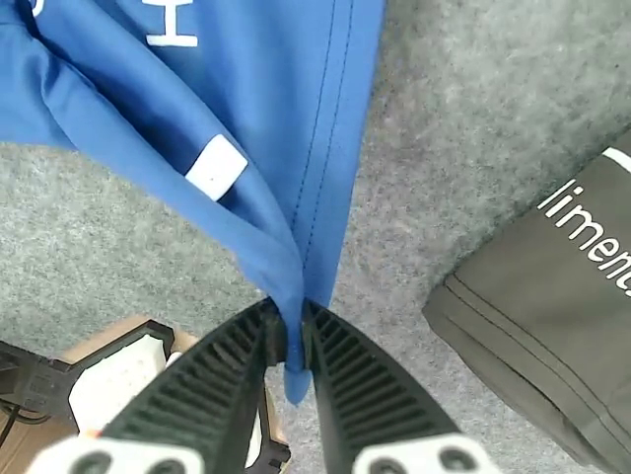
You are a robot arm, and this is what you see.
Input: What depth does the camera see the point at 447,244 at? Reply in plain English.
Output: It's 222 mm away.
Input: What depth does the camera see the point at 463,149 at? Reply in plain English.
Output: It's 202 mm away.
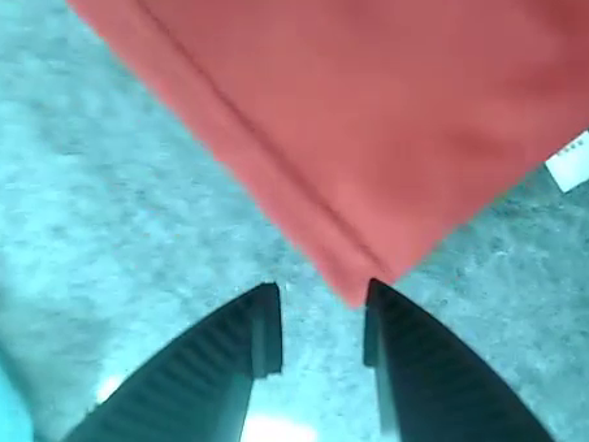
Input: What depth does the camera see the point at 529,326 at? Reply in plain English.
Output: It's 221 mm away.
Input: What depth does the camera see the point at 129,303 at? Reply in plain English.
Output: It's 227 mm away.
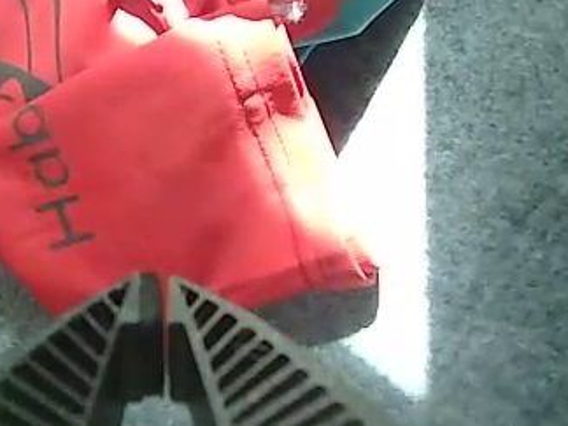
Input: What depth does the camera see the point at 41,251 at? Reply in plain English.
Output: It's 259 mm away.
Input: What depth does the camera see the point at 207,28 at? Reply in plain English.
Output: It's 225 mm away.
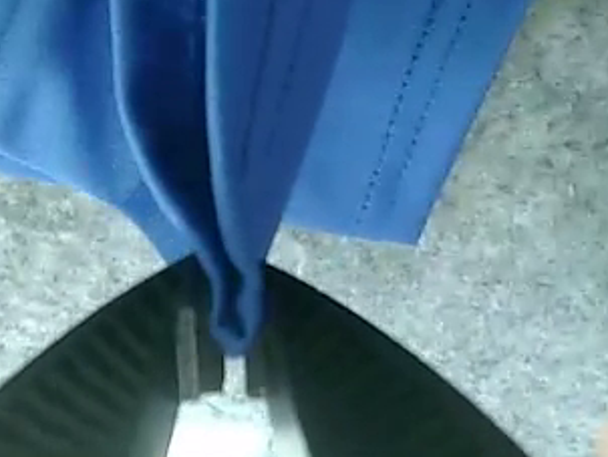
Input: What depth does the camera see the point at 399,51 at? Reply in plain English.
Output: It's 179 mm away.
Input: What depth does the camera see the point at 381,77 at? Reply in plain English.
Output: It's 182 mm away.
